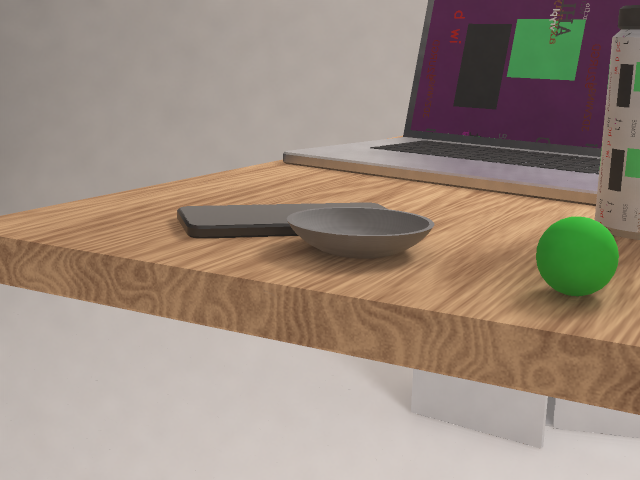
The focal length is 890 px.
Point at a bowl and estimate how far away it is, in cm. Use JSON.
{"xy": [360, 226], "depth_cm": 56.1}
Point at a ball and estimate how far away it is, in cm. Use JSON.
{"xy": [577, 256], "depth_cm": 42.7}
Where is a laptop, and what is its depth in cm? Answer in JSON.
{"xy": [499, 101], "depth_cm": 100.6}
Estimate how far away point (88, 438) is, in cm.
184.3
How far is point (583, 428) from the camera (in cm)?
194.0
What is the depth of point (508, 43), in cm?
100.7
